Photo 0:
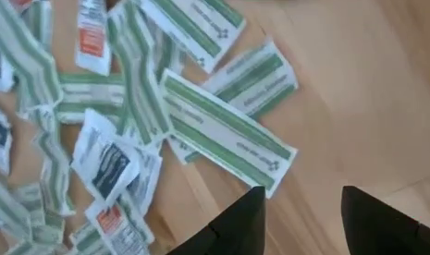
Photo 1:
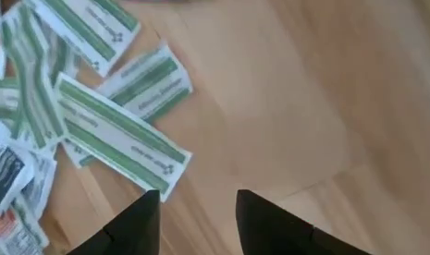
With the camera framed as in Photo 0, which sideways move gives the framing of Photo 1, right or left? Right
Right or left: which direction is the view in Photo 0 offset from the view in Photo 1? Left
